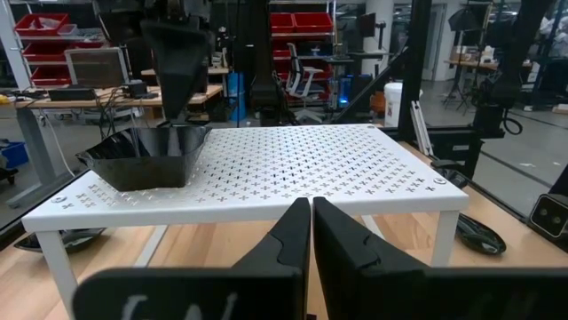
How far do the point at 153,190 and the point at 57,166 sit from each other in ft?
11.441

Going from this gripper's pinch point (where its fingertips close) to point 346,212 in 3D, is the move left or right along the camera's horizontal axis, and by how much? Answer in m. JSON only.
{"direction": "right", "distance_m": 0.033}

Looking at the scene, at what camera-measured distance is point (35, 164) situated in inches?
102.32

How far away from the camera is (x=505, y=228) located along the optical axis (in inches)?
15.75

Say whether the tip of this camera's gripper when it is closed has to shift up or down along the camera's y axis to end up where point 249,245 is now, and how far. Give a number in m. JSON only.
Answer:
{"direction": "down", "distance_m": 0.091}

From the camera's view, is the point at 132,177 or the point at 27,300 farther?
the point at 27,300

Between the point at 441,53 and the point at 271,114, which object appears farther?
the point at 441,53

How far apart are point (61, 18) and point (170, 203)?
4.743 metres

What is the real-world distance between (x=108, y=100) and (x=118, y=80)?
1006 millimetres

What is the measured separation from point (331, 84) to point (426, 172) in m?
4.184

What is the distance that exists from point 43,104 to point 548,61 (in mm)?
5427

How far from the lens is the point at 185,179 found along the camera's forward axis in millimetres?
228

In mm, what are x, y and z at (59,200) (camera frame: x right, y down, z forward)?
(-170, 28, 213)

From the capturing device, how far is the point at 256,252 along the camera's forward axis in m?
0.065

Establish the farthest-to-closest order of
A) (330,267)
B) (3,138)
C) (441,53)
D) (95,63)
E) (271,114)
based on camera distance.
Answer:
(441,53) → (3,138) → (95,63) → (271,114) → (330,267)

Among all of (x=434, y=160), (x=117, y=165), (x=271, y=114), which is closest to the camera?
(x=117, y=165)

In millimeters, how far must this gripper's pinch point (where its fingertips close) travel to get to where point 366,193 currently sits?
119

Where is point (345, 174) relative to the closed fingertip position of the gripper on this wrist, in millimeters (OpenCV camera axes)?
(41, -9, 139)

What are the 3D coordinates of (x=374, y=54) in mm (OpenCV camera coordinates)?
(1101, -1342, 3557)

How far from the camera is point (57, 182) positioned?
2684 millimetres

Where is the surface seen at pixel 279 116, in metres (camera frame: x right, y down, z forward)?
(-0.018, -0.116, 0.716)

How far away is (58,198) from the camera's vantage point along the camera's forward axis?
215mm

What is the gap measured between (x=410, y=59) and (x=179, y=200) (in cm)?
67.3

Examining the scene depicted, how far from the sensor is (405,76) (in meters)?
0.715

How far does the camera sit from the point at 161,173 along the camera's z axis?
217 millimetres

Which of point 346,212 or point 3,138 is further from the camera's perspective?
point 3,138

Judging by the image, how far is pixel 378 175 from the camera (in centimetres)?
24.5
